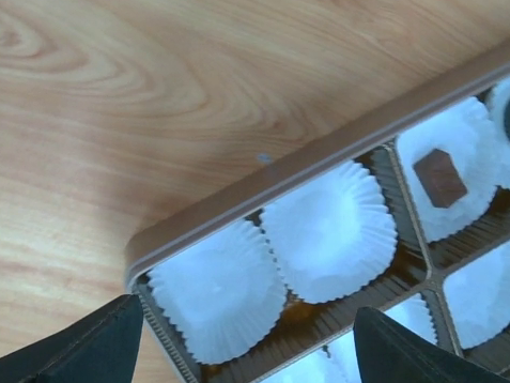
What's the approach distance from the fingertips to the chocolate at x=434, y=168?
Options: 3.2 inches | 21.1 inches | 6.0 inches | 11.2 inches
6.0 inches
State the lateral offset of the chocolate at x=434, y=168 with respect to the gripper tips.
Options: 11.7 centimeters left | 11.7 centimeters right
11.7 centimeters right
